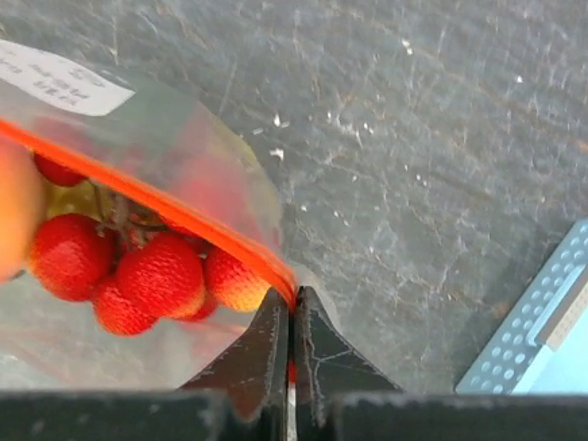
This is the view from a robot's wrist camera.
How far from the spot at x=468, y=305 is the spot at x=175, y=267, in cm? Roughly 29.0 cm.
Could you estimate how far the spot at x=468, y=305 is from the camera, in cm? Roughly 43.8 cm.
In this picture, how far from the camera is the spot at x=167, y=81, in cm? It's 38.6 cm away.
Along the viewing direction, how far away is the spot at x=390, y=171, in cm? Depth: 42.6 cm.
How much greater is the camera distance to the spot at x=540, y=6 than to the spot at x=78, y=380, in cm? by 10.5 cm
